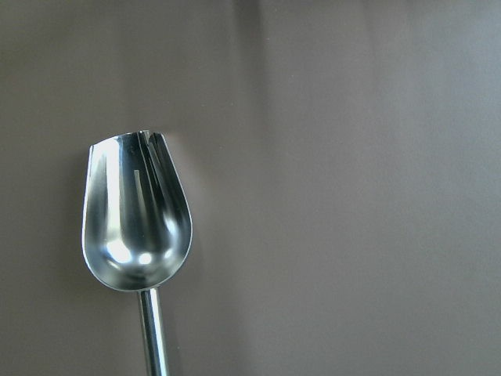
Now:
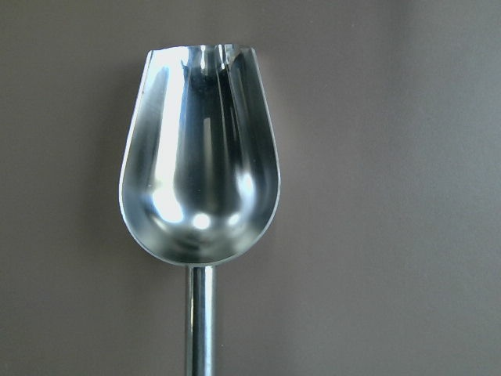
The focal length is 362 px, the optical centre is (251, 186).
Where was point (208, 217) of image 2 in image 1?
[150, 255]
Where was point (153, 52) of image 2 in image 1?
[93, 146]
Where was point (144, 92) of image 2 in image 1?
[91, 175]
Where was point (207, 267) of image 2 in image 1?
[151, 289]
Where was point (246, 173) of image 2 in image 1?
[171, 219]
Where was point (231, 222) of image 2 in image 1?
[166, 256]
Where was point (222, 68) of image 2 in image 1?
[143, 149]
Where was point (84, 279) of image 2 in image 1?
[67, 318]
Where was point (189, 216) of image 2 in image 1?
[135, 256]
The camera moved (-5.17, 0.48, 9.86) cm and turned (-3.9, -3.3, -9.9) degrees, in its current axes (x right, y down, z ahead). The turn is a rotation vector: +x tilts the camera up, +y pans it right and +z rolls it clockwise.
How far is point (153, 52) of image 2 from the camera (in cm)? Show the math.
In image 1: (93, 146)
Lens distortion: small
Corrected for the turn = (93, 146) rotated by (3.9, 3.3, 9.9) degrees = (127, 97)
Shift in y = 97 - 52 = 45 px
Pixels from centre = 97 - 186 = -89 px
Depth = (focal length * move down - pixels from centre * move ahead) / shift = (362 * 0.48 - (-89) * 9.86) / 45 = (173.76 - (-877.54)) / 45 = 1051.3 / 45 = 23.4 cm
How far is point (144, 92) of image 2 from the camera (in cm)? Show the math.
In image 1: (91, 175)
Lens distortion: small
Corrected for the turn = (91, 175) rotated by (3.9, 3.3, 9.9) degrees = (121, 126)
Shift in y = 126 - 92 = 34 px
Pixels from centre = 126 - 186 = -60 px
Depth = (focal length * move down - pixels from centre * move ahead) / shift = (362 * 0.48 - (-60) * 9.86) / 34 = (173.76 - (-591.6)) / 34 = 765.36 / 34 = 22.5 cm
